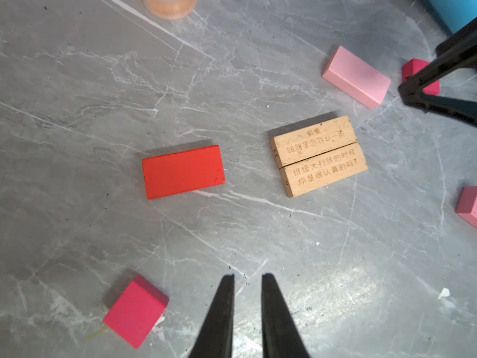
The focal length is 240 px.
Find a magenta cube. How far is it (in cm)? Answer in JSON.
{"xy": [135, 311], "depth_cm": 16.5}
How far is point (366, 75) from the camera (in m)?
0.231
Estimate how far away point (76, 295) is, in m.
0.174
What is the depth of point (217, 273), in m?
0.191
